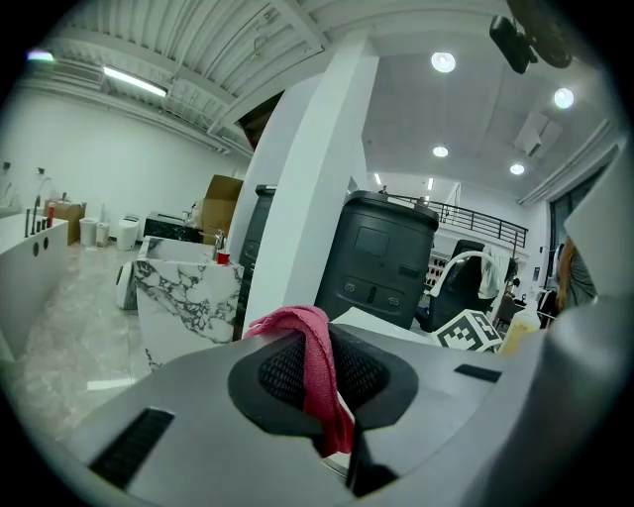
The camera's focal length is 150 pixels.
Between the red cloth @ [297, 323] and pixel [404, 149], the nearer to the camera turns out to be the red cloth @ [297, 323].
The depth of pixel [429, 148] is 125.9 inches.
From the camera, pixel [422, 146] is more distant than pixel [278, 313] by 123.1 inches.
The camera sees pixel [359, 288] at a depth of 28.7 inches.
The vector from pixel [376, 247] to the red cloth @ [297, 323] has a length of 27.4 inches.
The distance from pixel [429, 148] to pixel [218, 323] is 223.3 inches.
